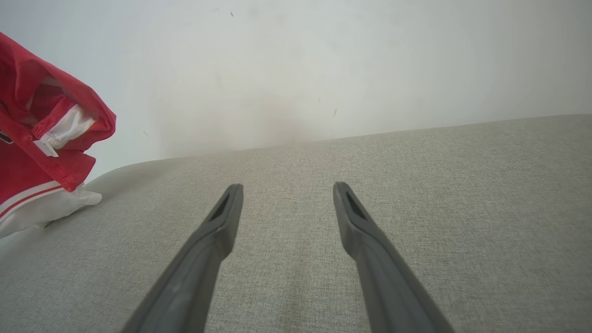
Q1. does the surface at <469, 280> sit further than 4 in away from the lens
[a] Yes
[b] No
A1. [a]

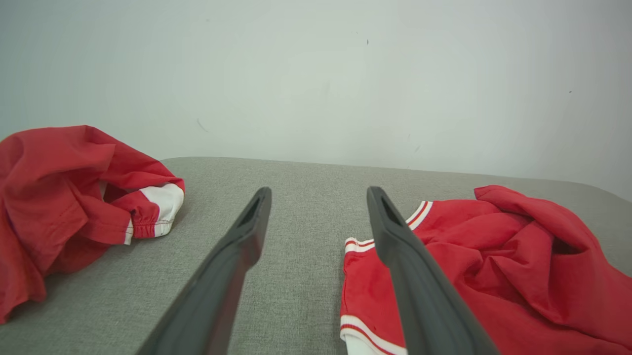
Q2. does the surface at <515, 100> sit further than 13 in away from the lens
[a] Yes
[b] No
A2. [a]

